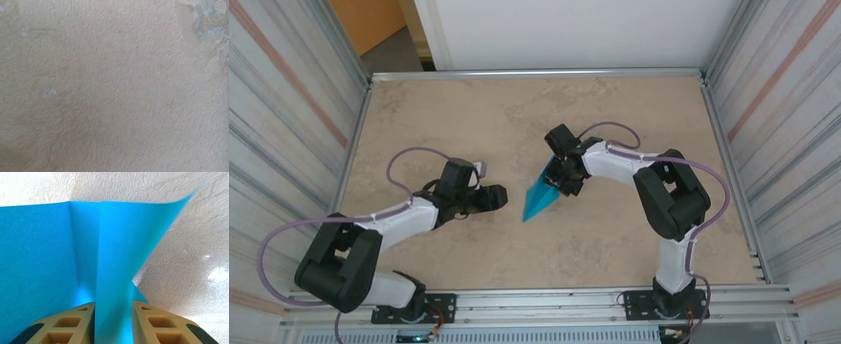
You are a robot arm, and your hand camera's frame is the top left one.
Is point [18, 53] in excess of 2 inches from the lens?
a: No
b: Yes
b

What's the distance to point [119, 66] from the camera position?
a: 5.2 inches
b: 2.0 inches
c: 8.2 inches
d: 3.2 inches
a

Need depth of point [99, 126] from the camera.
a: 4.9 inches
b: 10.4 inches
a

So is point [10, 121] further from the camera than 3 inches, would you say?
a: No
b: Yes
b

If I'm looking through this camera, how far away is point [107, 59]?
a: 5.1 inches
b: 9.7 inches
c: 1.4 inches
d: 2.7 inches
a

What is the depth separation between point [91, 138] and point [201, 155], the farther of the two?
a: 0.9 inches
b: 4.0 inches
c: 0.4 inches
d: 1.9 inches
a

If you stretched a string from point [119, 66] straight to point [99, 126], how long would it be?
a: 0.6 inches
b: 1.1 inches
b

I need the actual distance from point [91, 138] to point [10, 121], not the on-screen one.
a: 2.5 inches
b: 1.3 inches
b

